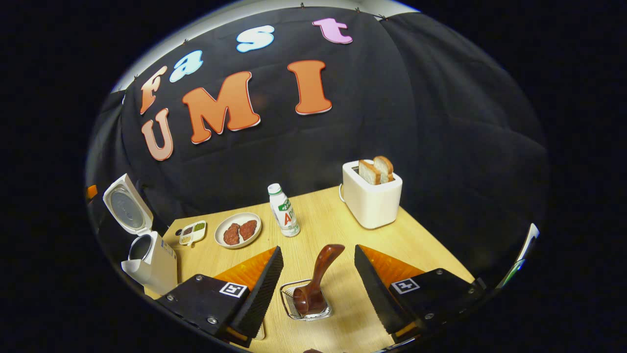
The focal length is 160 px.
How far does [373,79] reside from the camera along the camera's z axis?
1.885 ft

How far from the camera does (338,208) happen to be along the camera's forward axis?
574mm

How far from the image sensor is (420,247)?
313 millimetres

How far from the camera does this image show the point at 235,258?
403 millimetres

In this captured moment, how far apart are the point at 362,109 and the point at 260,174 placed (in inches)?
23.80

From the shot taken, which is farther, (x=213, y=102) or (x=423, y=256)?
(x=213, y=102)

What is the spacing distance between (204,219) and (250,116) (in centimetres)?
63.0

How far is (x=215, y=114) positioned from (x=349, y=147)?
0.659 metres

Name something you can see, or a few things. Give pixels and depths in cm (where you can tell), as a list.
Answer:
- small bottle (283,210): 42.9 cm
- dark wooden spoon (318,279)
- white toaster (371,196): 36.6 cm
- wooden table (343,230): 45.9 cm
- wire chopstick holder (288,300)

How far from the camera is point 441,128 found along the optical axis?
0.528 metres

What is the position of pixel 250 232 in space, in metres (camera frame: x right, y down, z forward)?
(-0.233, 0.217, 0.502)

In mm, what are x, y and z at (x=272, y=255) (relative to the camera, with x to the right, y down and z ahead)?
(-38, 77, 122)

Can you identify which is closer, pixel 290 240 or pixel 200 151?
pixel 290 240

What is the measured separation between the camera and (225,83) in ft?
1.576

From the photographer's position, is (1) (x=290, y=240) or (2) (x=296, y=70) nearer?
(1) (x=290, y=240)

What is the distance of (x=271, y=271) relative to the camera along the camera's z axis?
0.103 m

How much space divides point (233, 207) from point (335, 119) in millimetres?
748

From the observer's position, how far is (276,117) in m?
0.611
